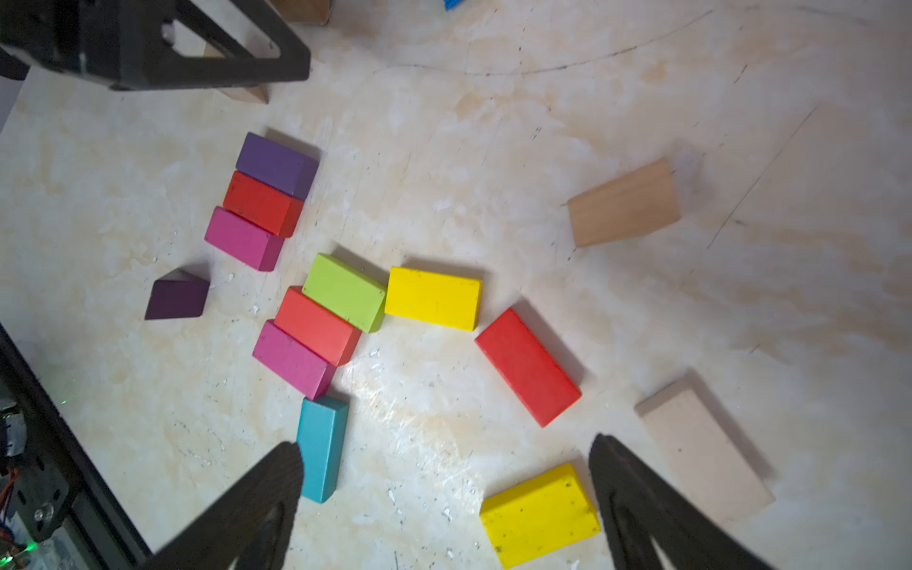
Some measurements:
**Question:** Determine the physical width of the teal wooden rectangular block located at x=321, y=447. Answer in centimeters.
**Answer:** About 3.2 centimeters.

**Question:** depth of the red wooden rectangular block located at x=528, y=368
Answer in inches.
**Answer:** About 7.4 inches.

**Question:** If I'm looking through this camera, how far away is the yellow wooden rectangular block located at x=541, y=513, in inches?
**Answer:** About 7.2 inches.

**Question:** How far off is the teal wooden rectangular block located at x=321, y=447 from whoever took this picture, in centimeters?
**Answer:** About 22.0 centimeters.

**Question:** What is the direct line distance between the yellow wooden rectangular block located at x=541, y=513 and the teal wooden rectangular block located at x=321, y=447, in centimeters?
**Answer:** About 14.6 centimeters.

